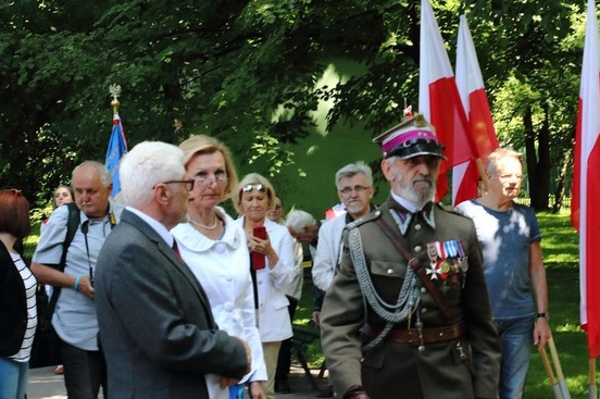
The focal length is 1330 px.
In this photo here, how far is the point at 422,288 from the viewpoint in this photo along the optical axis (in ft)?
18.3

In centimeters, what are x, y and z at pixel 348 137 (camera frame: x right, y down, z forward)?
(78, -100, 2154)

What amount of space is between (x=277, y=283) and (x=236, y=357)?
162 inches

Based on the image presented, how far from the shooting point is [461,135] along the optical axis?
8842 mm

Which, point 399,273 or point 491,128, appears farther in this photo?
point 491,128

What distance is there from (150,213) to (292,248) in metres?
4.44

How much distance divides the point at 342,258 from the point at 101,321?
1.41 m

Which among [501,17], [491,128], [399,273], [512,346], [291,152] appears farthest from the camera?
[291,152]

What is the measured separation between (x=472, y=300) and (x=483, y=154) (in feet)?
11.3

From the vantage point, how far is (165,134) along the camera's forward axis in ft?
63.5

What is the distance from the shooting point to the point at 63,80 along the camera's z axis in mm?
19856

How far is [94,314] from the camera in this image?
793cm

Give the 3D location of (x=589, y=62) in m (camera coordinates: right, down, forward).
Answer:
(1.89, -0.89, 8.69)

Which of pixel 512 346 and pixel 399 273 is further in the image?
pixel 512 346

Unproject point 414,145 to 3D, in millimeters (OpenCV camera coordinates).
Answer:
(486, -230, 5636)

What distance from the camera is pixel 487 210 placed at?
7673mm

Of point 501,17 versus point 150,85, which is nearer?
point 501,17

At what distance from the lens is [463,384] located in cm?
565

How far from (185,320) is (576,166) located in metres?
4.73

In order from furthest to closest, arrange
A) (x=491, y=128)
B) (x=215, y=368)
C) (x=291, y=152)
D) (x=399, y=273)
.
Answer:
(x=291, y=152)
(x=491, y=128)
(x=399, y=273)
(x=215, y=368)

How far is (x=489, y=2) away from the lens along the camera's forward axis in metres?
15.6

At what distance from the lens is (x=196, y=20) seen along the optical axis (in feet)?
65.7

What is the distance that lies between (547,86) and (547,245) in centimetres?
826
